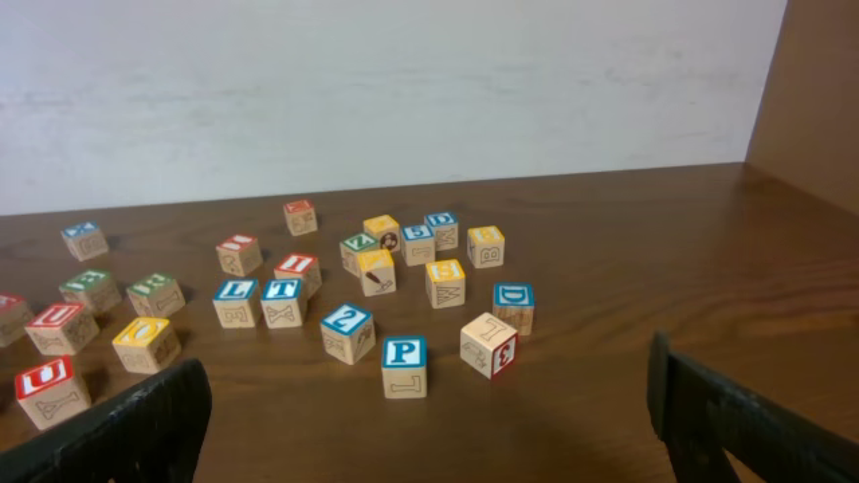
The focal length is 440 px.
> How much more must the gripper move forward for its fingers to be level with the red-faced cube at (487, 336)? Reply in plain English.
Projected onto the approach axis, the distance from the fingertips to the red-faced cube at (487, 336) comes to 182 mm.
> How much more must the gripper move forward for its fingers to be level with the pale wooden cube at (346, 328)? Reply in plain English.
Projected onto the approach axis, the distance from the fingertips to the pale wooden cube at (346, 328) comes to 195 mm.
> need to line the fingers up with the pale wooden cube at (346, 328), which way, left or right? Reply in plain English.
Horizontally, the pale wooden cube at (346, 328) is offset from the gripper to the left.
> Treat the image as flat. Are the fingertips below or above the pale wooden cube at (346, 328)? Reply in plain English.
In the image, the fingertips are below the pale wooden cube at (346, 328).
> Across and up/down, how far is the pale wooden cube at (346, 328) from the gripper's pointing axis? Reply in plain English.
The in-plane displacement from the gripper axis to the pale wooden cube at (346, 328) amounts to 60 mm left and 123 mm down.
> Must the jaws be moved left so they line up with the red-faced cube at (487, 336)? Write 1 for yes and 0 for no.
0
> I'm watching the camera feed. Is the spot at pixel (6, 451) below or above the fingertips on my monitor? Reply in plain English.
The spot at pixel (6, 451) appears below the fingertips in the image.
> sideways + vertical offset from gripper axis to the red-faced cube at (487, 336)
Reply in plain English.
The sideways and vertical offset from the gripper's axis to the red-faced cube at (487, 336) is 43 mm right and 120 mm down.
